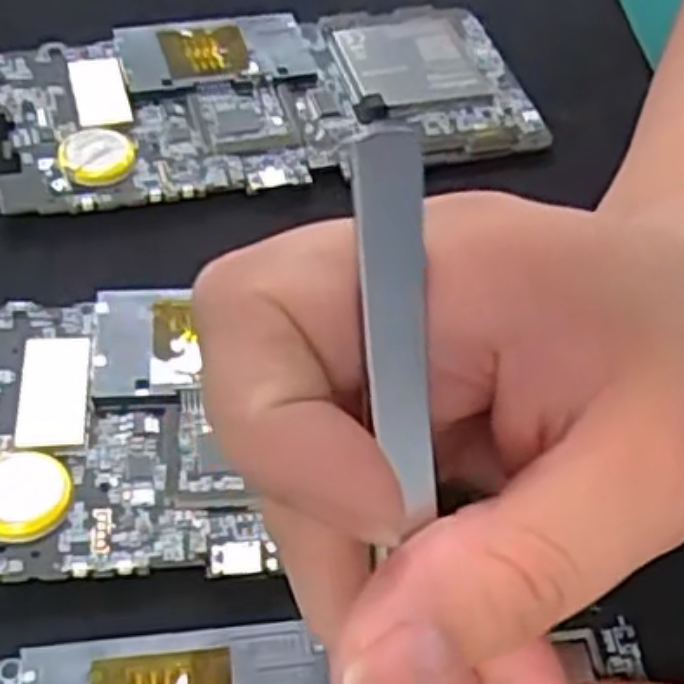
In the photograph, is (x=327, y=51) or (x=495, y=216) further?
(x=327, y=51)

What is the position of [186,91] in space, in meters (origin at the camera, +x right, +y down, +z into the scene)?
(-0.045, -0.072, 0.301)

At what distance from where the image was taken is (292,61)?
12.35 inches

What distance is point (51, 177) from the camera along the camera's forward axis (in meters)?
0.28

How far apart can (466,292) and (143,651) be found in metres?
0.10

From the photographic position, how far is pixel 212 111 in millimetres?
299

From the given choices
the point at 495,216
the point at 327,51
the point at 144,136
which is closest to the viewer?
the point at 495,216

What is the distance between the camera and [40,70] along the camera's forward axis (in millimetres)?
303

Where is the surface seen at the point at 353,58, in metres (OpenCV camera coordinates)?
(0.004, -0.087, 0.321)

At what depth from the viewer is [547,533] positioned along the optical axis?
0.15 metres

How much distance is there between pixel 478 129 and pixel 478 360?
0.17 metres

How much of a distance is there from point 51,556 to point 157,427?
36 mm

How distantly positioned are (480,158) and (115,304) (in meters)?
0.12

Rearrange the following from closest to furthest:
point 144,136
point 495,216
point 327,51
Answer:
point 495,216 → point 144,136 → point 327,51

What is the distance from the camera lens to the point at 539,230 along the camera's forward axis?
156mm

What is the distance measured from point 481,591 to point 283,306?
48 mm

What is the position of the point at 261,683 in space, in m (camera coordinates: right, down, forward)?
(-0.015, 0.063, 0.190)

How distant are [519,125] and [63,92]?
0.13 m

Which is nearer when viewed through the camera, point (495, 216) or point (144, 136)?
point (495, 216)

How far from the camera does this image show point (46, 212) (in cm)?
27.1

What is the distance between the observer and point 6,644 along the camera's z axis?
8.07 inches

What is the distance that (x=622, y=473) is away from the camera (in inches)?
6.01
